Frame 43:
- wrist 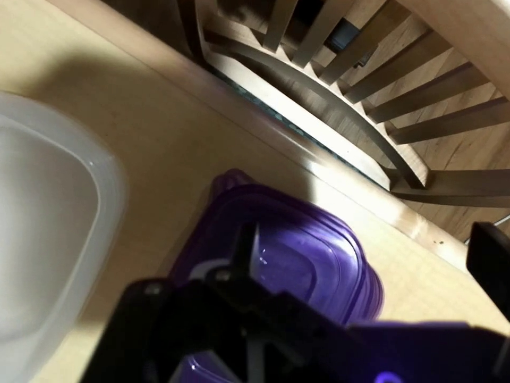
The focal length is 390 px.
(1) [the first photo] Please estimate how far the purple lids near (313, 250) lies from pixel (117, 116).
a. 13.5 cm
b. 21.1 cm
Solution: b.
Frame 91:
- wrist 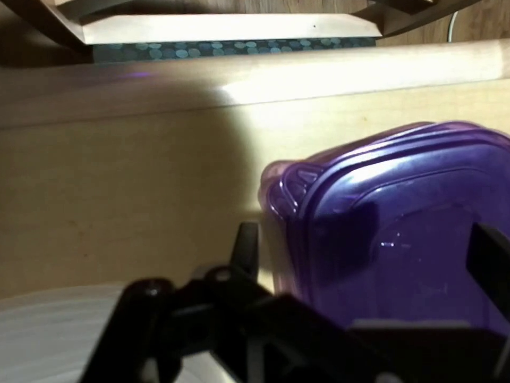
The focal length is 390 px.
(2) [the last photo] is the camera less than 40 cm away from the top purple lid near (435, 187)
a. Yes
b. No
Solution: a.
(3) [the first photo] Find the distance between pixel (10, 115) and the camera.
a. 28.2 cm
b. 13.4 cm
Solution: a.
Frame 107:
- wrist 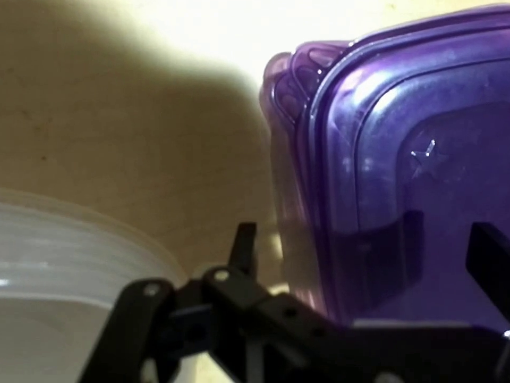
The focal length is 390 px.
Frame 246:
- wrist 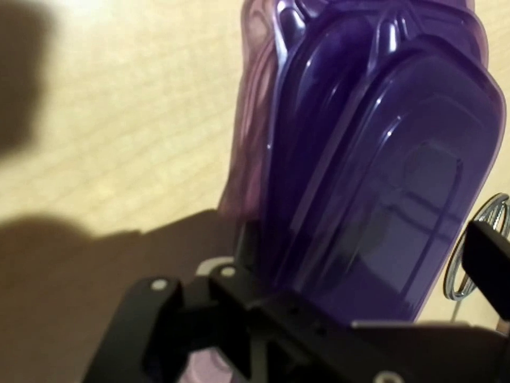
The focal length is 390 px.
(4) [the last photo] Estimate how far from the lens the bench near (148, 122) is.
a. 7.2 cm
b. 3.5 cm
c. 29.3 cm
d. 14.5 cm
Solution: d.
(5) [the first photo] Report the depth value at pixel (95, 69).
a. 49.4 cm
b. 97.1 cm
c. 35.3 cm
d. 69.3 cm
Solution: c.
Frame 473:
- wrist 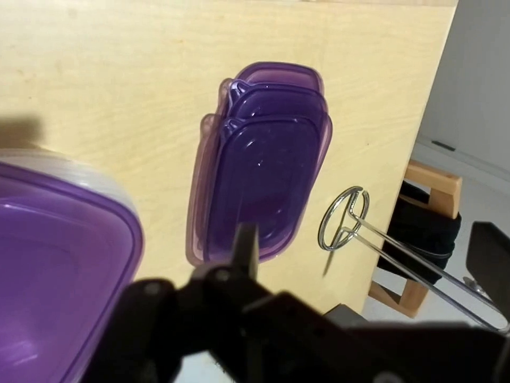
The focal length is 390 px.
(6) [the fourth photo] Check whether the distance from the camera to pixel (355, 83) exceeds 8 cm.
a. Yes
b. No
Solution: a.
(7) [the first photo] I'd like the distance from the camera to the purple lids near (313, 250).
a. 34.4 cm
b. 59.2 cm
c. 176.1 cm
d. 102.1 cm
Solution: a.
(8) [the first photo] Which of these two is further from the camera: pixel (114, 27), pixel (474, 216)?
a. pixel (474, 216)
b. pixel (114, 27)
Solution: a.
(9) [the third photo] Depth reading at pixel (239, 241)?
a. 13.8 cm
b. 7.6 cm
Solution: a.
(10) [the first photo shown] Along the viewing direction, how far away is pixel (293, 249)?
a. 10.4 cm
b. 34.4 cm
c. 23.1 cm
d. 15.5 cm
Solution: b.
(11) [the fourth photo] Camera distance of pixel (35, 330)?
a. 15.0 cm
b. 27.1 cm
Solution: a.
